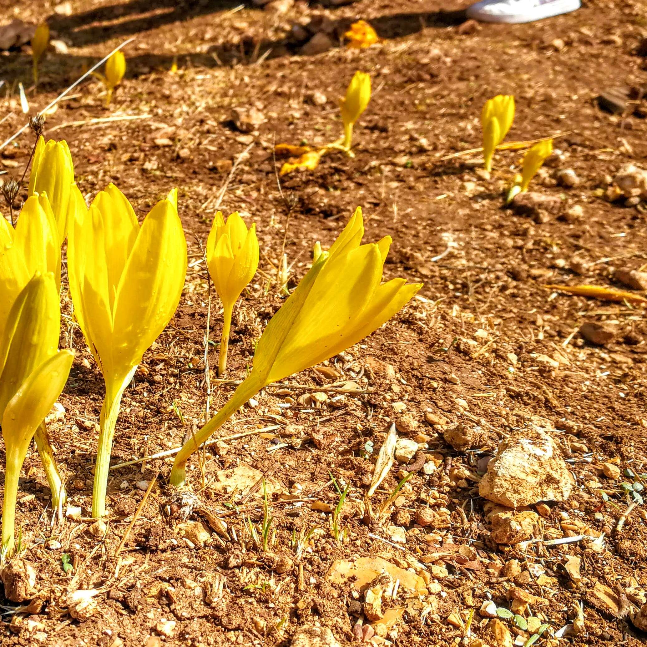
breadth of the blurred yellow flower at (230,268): 19 mm
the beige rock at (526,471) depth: 388 mm
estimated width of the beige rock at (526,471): 34 mm
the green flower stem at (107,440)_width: 4 mm
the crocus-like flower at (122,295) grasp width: 32 mm
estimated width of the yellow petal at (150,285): 18 mm
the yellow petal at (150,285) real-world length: 56 mm
